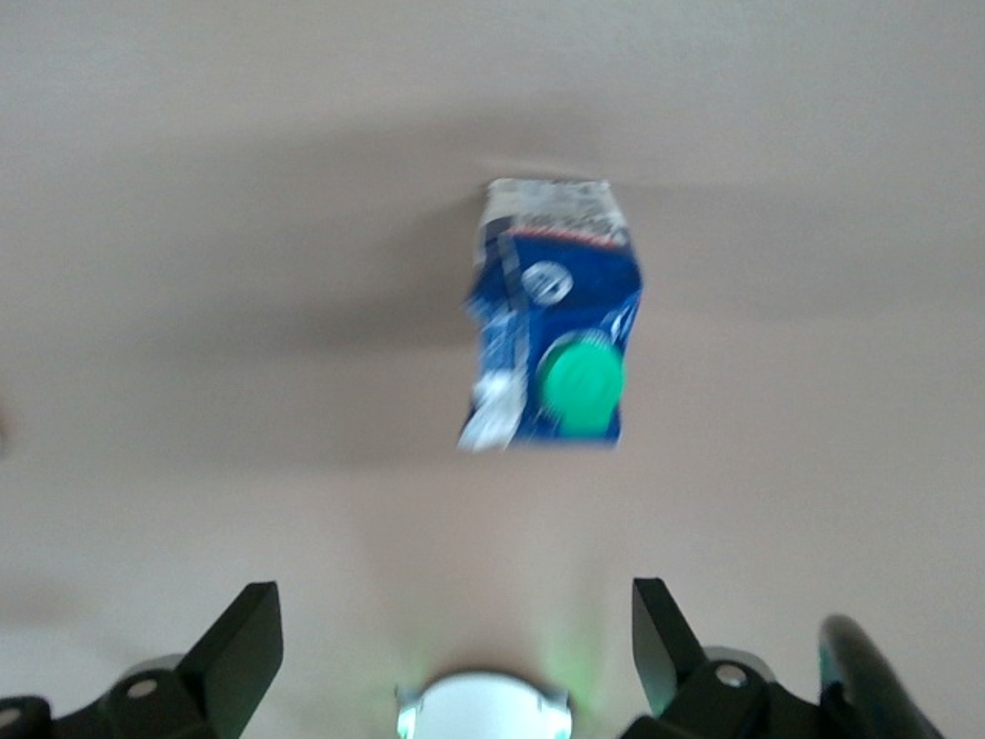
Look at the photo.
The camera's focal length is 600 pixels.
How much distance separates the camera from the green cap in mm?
228 millimetres.

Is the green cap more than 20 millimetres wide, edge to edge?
Yep.

